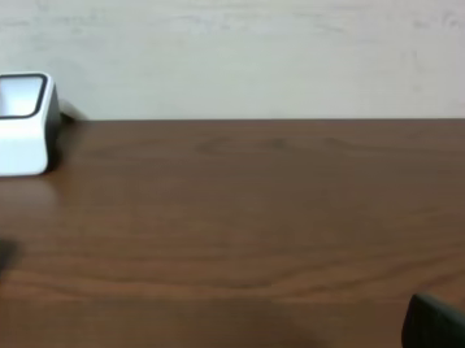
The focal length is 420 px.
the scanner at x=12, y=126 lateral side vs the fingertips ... left
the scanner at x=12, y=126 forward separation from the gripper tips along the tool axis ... 0.367 meters
